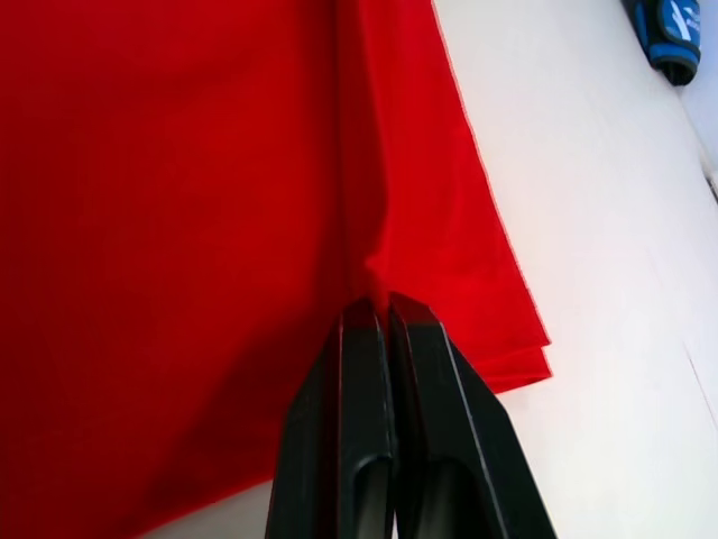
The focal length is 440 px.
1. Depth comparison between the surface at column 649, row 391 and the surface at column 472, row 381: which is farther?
The surface at column 649, row 391.
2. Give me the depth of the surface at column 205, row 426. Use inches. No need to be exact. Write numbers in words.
Three inches.
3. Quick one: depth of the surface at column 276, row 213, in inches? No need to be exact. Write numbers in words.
Four inches.
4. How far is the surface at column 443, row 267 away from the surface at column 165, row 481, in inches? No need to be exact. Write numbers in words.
Three inches.
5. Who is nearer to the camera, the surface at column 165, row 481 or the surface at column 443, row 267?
The surface at column 165, row 481.
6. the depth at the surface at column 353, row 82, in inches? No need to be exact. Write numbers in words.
Five inches.
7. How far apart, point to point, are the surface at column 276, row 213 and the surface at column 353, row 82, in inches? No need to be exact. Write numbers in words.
Two inches.
